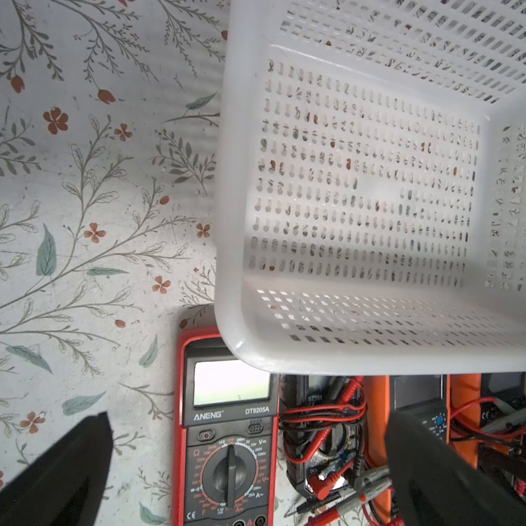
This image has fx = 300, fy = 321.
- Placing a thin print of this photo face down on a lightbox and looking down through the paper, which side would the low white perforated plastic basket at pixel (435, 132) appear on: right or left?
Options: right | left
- left
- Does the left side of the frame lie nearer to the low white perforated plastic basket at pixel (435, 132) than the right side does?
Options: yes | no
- no
